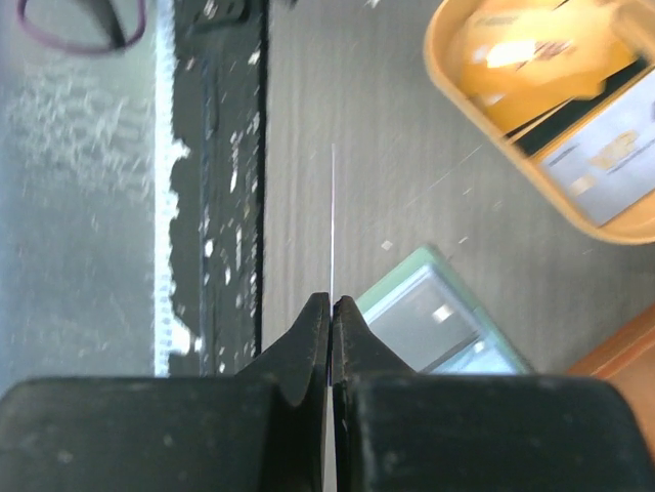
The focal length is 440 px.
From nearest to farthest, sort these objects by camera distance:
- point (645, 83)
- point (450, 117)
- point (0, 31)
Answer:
point (645, 83) < point (450, 117) < point (0, 31)

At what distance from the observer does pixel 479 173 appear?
305 mm

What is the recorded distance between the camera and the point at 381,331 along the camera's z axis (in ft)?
1.069

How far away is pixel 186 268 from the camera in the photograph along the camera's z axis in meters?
0.436

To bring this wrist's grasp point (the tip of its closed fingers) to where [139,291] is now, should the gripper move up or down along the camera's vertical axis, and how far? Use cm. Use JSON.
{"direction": "down", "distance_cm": 2.8}

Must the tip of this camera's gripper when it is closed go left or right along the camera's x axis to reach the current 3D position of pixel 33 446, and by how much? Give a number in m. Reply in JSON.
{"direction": "left", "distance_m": 0.022}

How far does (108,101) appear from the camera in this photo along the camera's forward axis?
1.591ft

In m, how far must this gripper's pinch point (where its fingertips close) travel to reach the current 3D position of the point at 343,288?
0.210

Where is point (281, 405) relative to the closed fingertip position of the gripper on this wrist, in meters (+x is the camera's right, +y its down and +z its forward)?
(-0.005, -0.005, -0.108)

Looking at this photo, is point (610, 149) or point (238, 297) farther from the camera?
point (238, 297)

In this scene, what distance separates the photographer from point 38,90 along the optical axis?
0.546 meters

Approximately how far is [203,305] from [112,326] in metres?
0.139

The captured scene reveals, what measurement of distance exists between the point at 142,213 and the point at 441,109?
318 mm

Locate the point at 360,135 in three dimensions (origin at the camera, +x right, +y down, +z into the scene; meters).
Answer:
(0.026, -0.086, 0.348)

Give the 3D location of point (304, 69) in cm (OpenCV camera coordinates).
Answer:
(-1.9, -14.7, 37.2)

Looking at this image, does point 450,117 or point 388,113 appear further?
point 388,113

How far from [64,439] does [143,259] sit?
0.467m

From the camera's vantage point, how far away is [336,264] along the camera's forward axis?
362 millimetres

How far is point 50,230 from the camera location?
0.543 meters

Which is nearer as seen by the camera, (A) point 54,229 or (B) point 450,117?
(B) point 450,117

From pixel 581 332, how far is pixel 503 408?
291 mm

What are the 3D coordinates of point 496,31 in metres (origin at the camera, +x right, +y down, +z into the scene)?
(0.111, -0.140, 0.286)

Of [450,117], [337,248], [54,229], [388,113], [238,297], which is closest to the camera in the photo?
[450,117]

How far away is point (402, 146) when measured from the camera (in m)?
0.332

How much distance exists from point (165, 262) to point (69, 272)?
16.2 centimetres

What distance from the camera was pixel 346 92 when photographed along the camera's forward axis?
353mm

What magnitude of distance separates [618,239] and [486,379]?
0.262 metres
